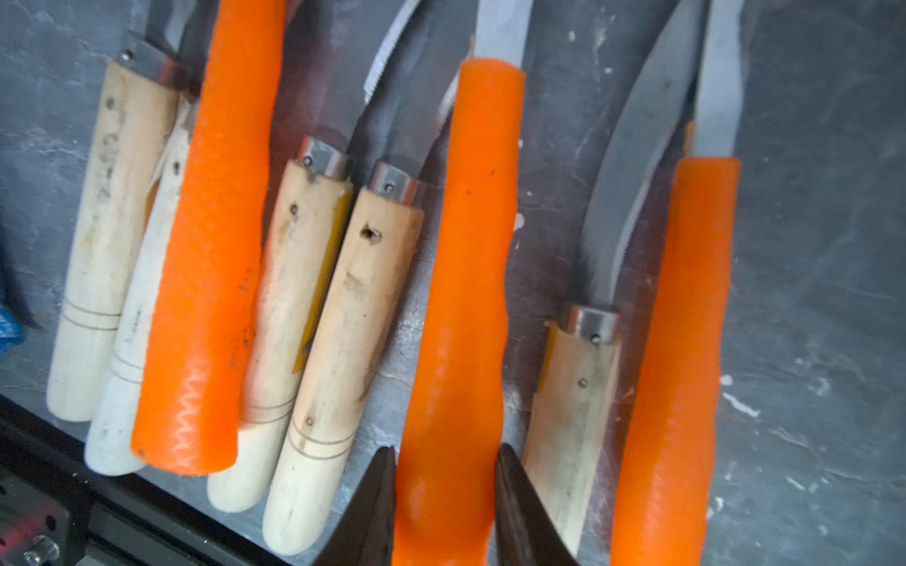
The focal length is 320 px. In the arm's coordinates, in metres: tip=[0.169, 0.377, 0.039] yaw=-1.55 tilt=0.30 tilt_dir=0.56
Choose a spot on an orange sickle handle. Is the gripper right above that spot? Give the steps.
Orange sickle handle: at (439, 490)
Where the gripper would land: (446, 463)
Error right in the image ~ 0.001 m
Error up in the image ~ 0.006 m (as if seen from straight overhead; perspective puts the point's pixel below the landing spot)
Image right, in the arm's axes = (cos(yaw), sin(yaw)) = (cos(-1.55), sin(-1.55)) = (0.021, -1.000)
Image up, in the arm's axes = (-sin(yaw), cos(yaw)) = (1.000, 0.021)
Move = error right * image right + error up * image up = 0.001 * (0.021, -1.000) + 0.006 * (1.000, 0.021) = (0.006, -0.001) m
Target = tip + move = (0.169, 0.377) + (0.006, -0.001) = (0.175, 0.376) m
Distance to move = sqrt(0.006**2 + (-0.001)**2) = 0.006 m
Lined up (within 0.02 m)? 0.006 < 0.02, so yes
